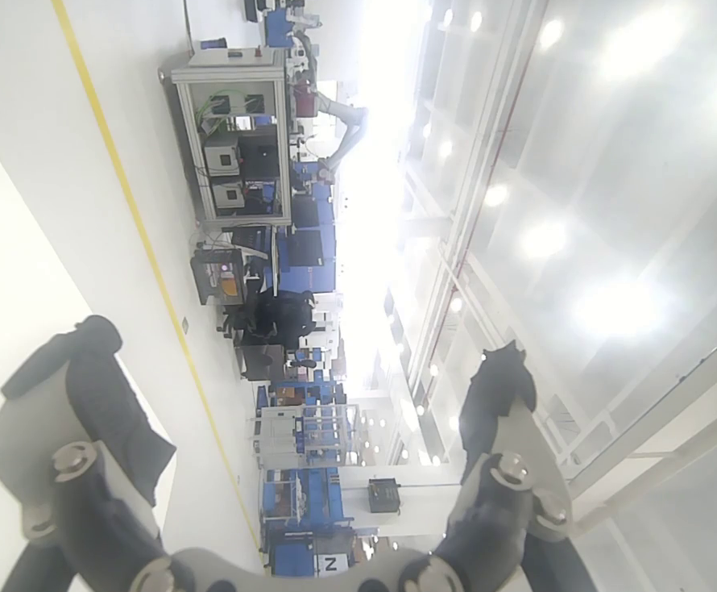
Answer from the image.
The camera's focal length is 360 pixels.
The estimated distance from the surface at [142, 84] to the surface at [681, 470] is 6.82 meters.
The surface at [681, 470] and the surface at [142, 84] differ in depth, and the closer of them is the surface at [142, 84].
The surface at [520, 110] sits 6.24 meters from the camera.
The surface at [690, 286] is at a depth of 4.45 meters.
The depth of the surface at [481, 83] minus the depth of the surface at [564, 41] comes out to 0.96 meters.
